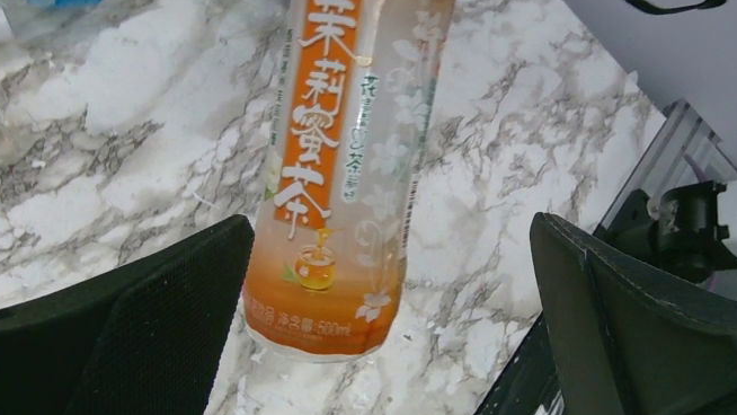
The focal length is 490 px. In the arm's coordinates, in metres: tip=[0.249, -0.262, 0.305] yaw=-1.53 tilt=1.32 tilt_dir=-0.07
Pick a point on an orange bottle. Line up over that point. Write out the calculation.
Orange bottle: at (367, 21)
Going straight down, the gripper lands at: (357, 247)
Error right in the image ≈ -0.012 m (measured in the arm's xy plane; from this camera angle, the point appears right of the landing spot)
Error up in the image ≈ 0.068 m
Image right, in the arm's axes = (cos(yaw), sin(yaw)) = (cos(-1.53), sin(-1.53)) = (0.041, -0.999)
Image up, in the arm's axes = (-sin(yaw), cos(yaw)) = (0.999, 0.041)
Move = error right · image right + error up · image up = -0.012 · (0.041, -0.999) + 0.068 · (0.999, 0.041) = (0.067, 0.015) m
New position = tip + move = (0.249, -0.262) + (0.067, 0.015) = (0.316, -0.247) m
Length of the move = √(0.067² + 0.015²) = 0.069 m
Already lined up (within 0.02 m)? 0.069 ≥ 0.02, so no
